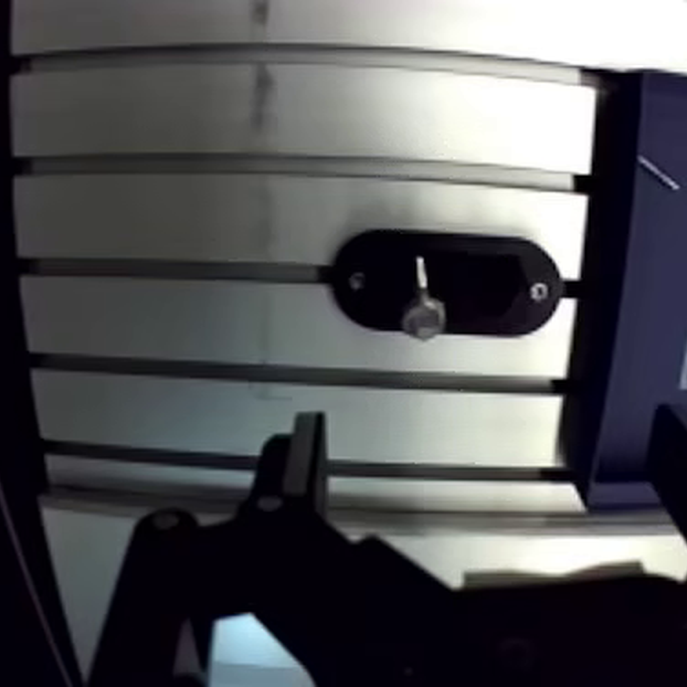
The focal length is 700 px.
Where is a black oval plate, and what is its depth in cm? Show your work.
Position in the image: (485, 284)
Endpoints: (318, 277), (562, 293)
Size in the image = √((562 - 318)² + (293 - 277)²) = 245 px
Real size ≈ 11.3 cm
Depth = focal length × real size / size in the image = 700 × 11.3 / 245 = 32.3 cm
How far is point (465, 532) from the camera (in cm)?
35.1
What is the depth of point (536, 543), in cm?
35.3
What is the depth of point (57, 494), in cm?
35.4
